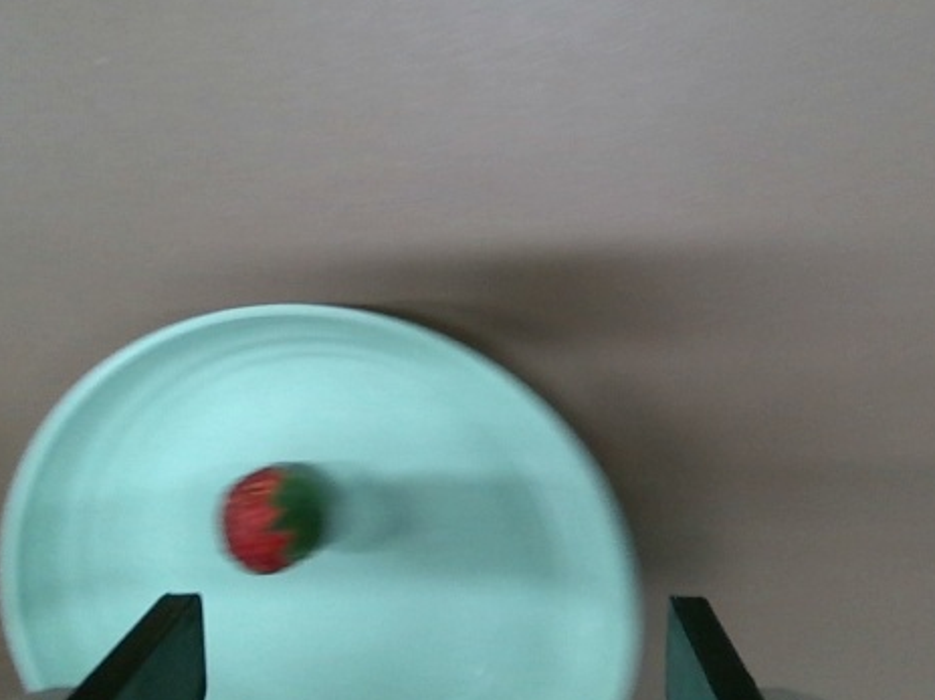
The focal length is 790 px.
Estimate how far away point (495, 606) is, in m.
0.26
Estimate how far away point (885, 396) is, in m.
0.24
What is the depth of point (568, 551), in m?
0.25
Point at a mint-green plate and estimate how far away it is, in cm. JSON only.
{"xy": [451, 646], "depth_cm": 26.2}
